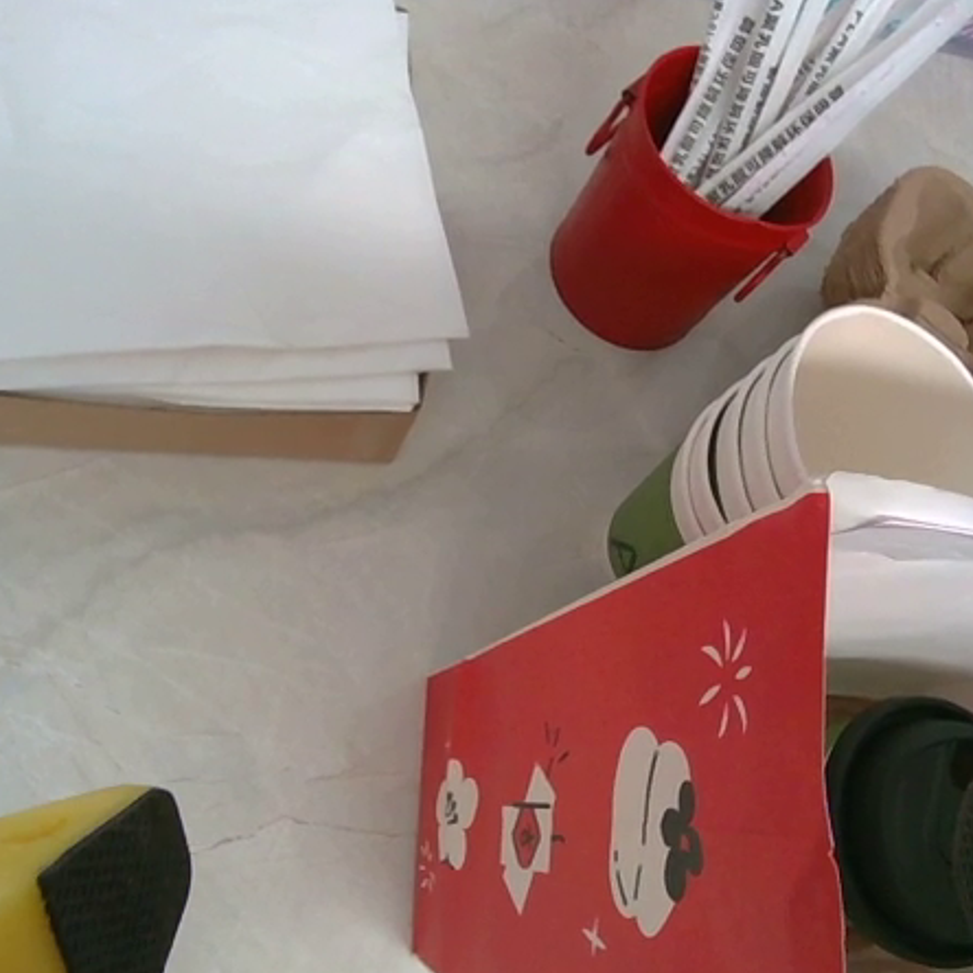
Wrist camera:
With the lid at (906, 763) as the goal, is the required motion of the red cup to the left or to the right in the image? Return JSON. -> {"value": "right"}
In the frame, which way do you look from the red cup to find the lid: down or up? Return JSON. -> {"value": "down"}
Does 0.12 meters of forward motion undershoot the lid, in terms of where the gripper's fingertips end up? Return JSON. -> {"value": true}
